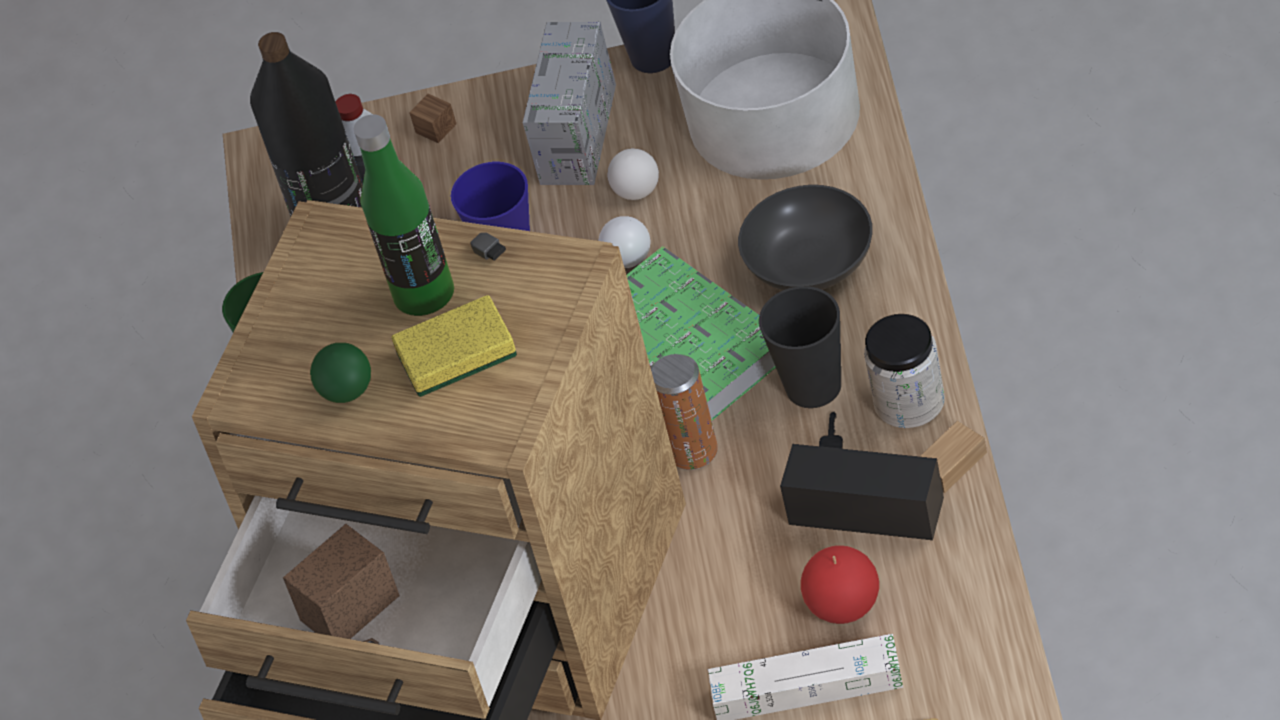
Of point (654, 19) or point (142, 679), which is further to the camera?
point (142, 679)

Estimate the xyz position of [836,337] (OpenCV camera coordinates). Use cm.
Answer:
(20.2, -2.3, 381.3)

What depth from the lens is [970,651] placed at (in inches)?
143.78

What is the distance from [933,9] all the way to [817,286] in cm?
138.5

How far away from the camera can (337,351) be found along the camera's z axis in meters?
3.42

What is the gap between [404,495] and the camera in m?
3.44

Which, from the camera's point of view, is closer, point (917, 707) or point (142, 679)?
point (917, 707)

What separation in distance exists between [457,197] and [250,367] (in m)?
0.62

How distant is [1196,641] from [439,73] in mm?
1487

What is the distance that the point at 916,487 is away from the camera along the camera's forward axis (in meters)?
3.71

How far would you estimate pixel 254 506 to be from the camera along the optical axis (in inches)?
140.38

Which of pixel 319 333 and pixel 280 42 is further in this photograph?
pixel 280 42

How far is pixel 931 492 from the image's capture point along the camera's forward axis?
146.43 inches

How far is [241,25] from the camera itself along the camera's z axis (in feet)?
17.92

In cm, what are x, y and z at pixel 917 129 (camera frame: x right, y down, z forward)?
(38.2, -31.7, 509.9)

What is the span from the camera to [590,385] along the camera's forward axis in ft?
11.50

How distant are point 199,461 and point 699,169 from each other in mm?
1091
